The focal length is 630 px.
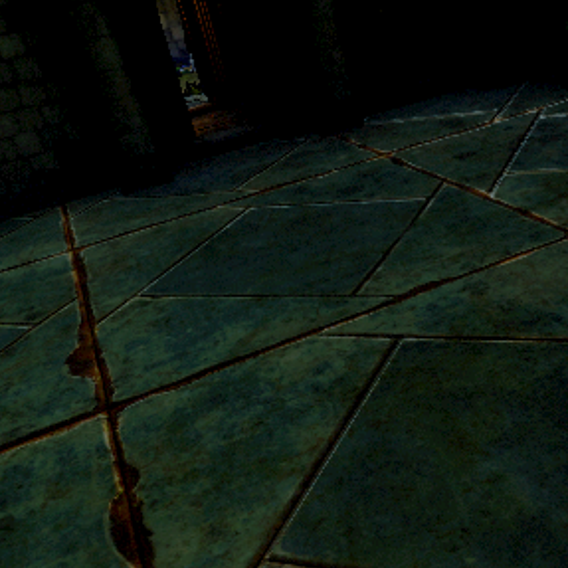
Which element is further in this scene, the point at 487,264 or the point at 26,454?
the point at 487,264

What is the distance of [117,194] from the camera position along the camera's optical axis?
1039cm

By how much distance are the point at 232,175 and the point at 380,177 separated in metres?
2.54

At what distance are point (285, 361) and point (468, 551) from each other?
2332mm

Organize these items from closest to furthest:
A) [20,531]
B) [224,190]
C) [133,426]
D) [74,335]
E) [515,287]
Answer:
[20,531] → [133,426] → [515,287] → [74,335] → [224,190]

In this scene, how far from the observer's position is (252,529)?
3.31m

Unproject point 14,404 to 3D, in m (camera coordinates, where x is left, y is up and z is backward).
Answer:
(2.06, -0.98, -5.23)

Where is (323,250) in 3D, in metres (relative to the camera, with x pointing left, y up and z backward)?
(-0.43, 0.31, -6.65)

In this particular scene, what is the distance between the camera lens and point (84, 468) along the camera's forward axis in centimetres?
423

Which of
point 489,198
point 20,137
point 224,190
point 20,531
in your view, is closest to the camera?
point 20,531

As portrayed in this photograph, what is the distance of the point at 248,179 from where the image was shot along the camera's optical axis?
31.7 feet

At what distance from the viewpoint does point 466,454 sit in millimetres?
3409

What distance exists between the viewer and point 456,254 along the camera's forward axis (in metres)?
5.85

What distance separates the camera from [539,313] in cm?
458

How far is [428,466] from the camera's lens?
340 centimetres

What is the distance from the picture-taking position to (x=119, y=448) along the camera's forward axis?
4338 millimetres

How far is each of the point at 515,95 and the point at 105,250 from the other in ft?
22.9

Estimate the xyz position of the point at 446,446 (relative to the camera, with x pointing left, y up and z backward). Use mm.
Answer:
(-948, -937, -3514)

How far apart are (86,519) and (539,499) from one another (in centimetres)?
260

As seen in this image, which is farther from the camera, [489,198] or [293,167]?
[293,167]

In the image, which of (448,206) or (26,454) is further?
(448,206)

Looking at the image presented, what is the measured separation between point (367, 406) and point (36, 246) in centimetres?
616

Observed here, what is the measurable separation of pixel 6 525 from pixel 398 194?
17.8 ft
